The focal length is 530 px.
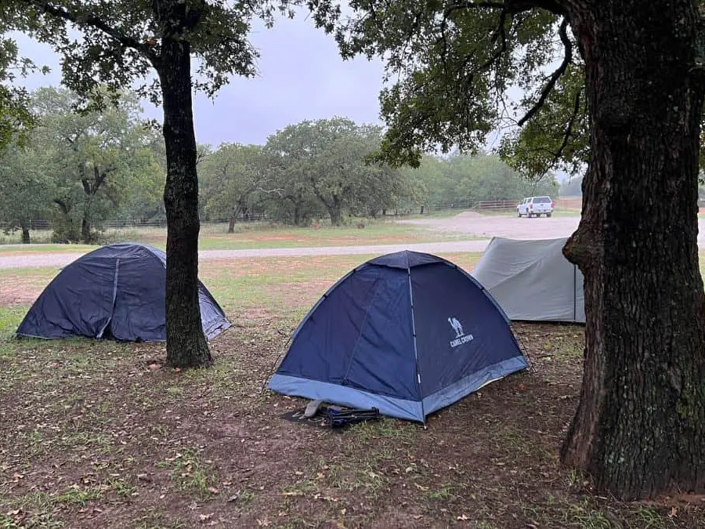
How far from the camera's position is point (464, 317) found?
542cm

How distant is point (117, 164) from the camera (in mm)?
31702

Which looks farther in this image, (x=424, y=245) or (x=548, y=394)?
(x=424, y=245)

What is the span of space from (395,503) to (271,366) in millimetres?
3304

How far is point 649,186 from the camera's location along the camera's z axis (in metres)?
3.04

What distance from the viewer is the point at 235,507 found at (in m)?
3.26

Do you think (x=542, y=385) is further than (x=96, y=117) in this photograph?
No

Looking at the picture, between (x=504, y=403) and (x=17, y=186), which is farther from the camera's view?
(x=17, y=186)

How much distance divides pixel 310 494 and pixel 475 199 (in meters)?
66.6

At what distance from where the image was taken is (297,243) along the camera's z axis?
28.9 m

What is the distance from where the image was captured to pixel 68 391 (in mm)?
5457

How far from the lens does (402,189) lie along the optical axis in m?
41.7

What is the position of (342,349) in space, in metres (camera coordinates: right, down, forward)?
(-0.10, 0.82, 5.05)

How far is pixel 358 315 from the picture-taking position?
509 centimetres

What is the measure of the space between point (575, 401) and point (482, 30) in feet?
16.4

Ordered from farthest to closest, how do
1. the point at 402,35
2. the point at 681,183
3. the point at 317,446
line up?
the point at 402,35 > the point at 317,446 > the point at 681,183

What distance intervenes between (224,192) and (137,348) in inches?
1361

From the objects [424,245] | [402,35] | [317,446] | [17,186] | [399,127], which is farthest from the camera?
[17,186]

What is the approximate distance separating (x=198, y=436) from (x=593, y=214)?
11.3 ft

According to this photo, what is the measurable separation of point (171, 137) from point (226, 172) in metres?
37.0

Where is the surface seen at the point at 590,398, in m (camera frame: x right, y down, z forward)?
(1.51, 0.85, 3.37)

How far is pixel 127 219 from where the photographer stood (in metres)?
48.9

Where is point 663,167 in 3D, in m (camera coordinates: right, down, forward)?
(1.77, -0.55, 3.04)
